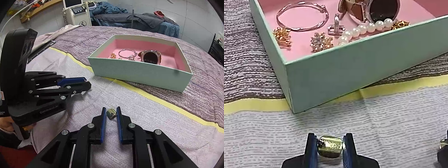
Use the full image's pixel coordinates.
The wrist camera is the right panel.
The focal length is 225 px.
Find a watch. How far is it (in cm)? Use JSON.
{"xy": [376, 3], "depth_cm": 20.3}
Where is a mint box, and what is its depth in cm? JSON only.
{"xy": [366, 69], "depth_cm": 15.2}
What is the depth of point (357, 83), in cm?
16.0
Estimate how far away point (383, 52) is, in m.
0.148
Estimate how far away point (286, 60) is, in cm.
11.8
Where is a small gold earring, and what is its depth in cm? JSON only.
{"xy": [331, 148], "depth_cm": 12.3}
